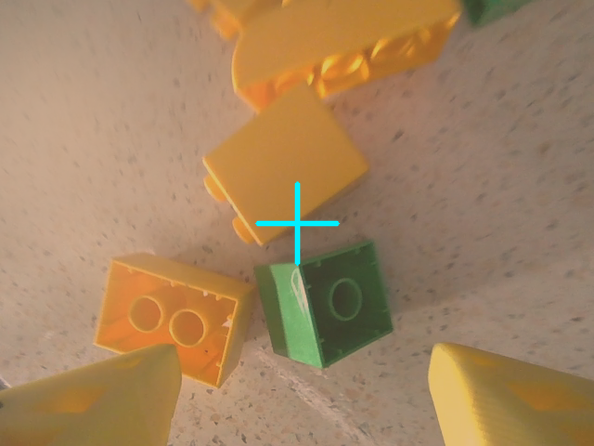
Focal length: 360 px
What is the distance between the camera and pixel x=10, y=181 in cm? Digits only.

15.5

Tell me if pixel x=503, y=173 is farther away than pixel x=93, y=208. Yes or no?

No.

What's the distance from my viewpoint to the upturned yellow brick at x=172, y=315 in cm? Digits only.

12.3

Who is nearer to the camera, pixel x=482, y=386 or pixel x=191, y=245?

pixel x=482, y=386

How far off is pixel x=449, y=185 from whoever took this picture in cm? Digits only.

12.5

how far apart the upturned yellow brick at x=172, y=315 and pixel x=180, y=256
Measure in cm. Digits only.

2.7

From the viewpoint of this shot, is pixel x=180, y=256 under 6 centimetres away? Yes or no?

No.

